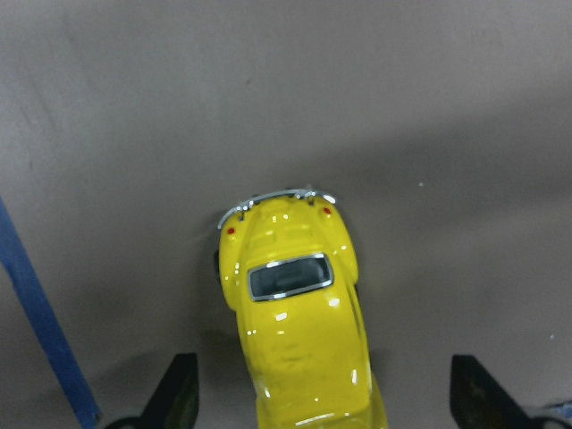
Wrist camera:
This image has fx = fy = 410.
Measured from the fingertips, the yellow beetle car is 5 centimeters away.
